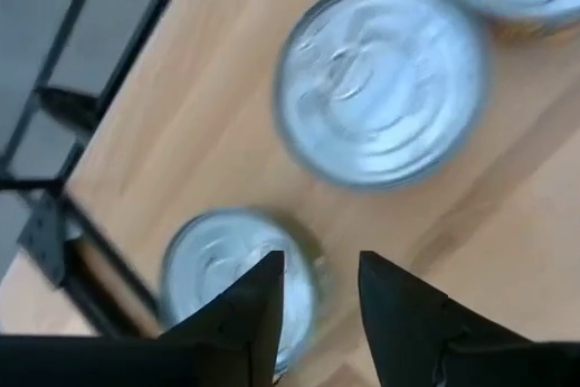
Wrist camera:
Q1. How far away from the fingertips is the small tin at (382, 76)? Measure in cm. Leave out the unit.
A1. 8

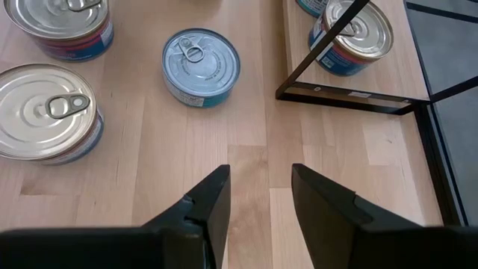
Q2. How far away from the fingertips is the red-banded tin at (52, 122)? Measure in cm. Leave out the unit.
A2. 19

